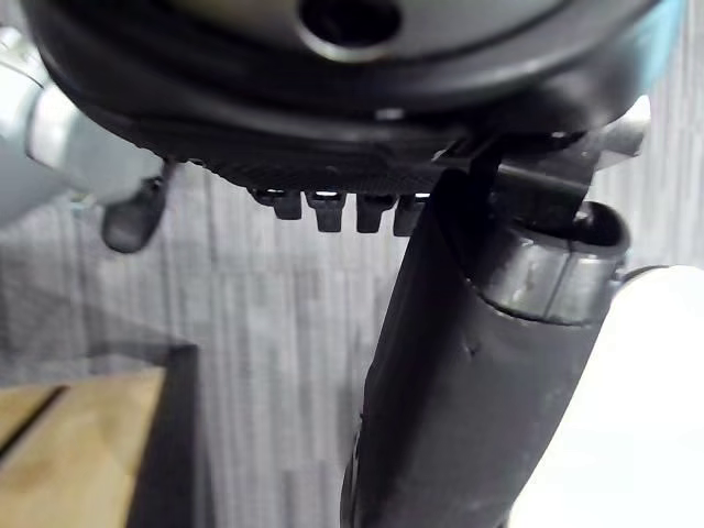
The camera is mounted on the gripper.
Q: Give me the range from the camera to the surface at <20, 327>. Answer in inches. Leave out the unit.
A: 21
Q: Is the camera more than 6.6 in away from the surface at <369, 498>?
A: no
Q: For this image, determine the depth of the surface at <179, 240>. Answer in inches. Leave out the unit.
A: 24
